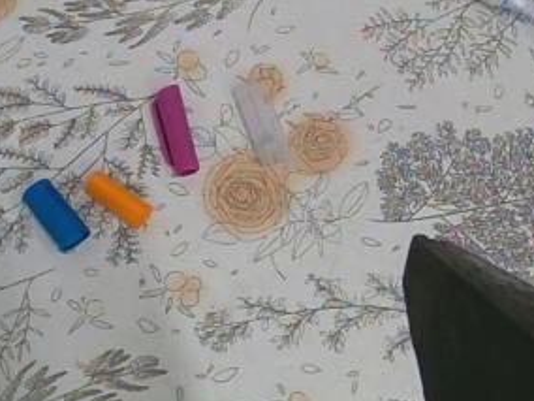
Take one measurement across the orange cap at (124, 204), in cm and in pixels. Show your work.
Physical size ≈ 3.3 cm
Endpoints: (88, 178), (148, 221)
Apparent size = √((148 − 88)² + (221 − 178)²) = 74 px
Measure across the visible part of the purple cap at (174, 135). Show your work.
Physical size ≈ 4.1 cm
Endpoints: (163, 89), (185, 175)
Apparent size = √((185 − 163)² + (175 − 89)²) = 89 px
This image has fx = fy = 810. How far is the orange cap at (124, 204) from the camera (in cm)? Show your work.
Distance from the camera = focal length × physical size ÷ apparent size = 810 × 3.3 ÷ 74 = 36.1 cm
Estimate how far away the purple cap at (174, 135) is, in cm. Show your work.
Distance from the camera = focal length × physical size ÷ apparent size = 810 × 4.1 ÷ 89 = 37.3 cm
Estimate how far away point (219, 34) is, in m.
0.396
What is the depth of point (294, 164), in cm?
37.4
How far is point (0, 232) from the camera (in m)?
0.362
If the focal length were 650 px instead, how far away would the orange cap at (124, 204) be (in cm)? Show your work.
Distance from the camera = focal length × physical size ÷ apparent size = 650 × 3.3 ÷ 74 = 29.0 cm
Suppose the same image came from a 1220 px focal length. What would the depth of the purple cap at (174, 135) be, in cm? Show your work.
Distance from the camera = focal length × physical size ÷ apparent size = 1220 × 4.1 ÷ 89 = 56.2 cm
